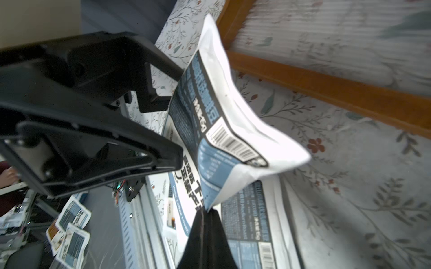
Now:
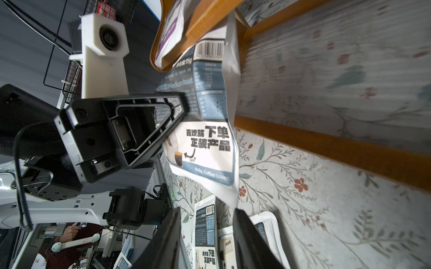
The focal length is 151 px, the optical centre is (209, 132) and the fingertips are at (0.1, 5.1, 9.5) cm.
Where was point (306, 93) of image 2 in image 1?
[348, 36]
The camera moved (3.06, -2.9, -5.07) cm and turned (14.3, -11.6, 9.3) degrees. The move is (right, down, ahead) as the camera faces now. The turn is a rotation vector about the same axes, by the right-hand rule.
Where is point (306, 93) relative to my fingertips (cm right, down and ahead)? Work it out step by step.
Same point in image 1: (348, 36)
Lens distortion: small
Corrected for the turn = (348, 36) rotated by (-14.3, 11.6, -9.3) degrees = (371, 45)
Disparity in x = 371 - 306 = 65 px
Pixels from centre = 371 - 209 = 162 px
Depth = (focal length * move right - pixels from centre * move ahead) / disparity = (151 * 3.06 - 162 * (-5.07)) / 65 = (462.06 - (-821.34)) / 65 = 1283.4 / 65 = 19.7 cm
Right of the camera: about 12.6 cm
Down from the camera: about -4.8 cm
From the fingertips = (right, down, depth) - fingertips = (12.6, -4.8, 19.7) - (0.1, 5.1, 9.5) = (12.5, -9.9, 10.2) cm
Would closing now pinch that exact spot? no
